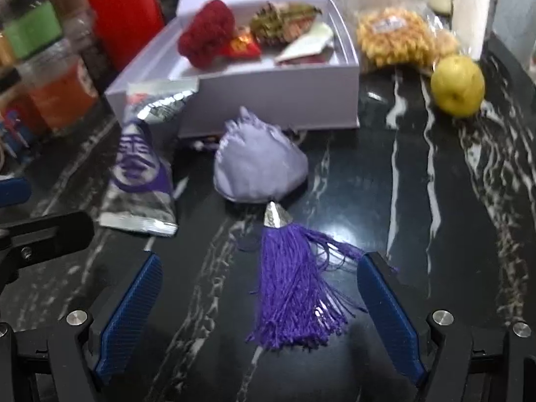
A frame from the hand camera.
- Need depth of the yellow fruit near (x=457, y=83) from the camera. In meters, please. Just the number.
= 0.20
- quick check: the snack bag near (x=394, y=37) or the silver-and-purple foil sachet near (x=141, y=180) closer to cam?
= silver-and-purple foil sachet
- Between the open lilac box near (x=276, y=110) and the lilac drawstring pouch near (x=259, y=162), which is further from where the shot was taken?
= open lilac box
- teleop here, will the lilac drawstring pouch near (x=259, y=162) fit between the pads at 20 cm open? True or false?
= true
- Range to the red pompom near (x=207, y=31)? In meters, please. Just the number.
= 0.31
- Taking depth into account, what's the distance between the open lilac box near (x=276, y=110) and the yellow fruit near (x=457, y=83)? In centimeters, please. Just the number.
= 16
